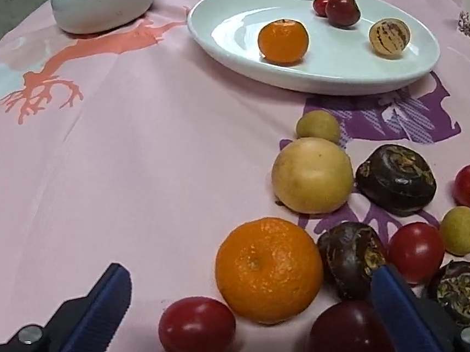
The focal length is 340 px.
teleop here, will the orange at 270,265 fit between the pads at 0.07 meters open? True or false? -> True.
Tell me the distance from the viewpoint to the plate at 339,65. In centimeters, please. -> About 29.4 centimeters.
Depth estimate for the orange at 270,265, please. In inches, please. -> I'd estimate 5.1 inches.
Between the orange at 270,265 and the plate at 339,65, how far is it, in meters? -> About 0.227 meters, straight-line.
